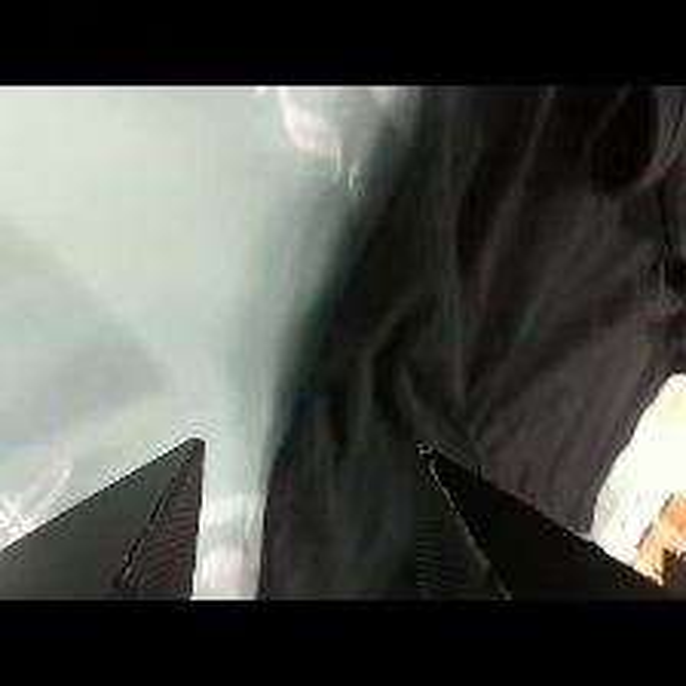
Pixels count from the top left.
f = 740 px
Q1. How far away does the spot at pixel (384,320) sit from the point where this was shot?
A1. roughly 24.1 centimetres

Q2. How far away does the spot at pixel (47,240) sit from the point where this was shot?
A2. roughly 13.7 centimetres

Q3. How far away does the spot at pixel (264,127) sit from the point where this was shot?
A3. roughly 16.8 centimetres

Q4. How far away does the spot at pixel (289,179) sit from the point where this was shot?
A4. roughly 18.1 centimetres

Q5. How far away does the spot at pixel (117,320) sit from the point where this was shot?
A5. roughly 15.9 centimetres

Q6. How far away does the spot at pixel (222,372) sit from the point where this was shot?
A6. roughly 19.3 centimetres

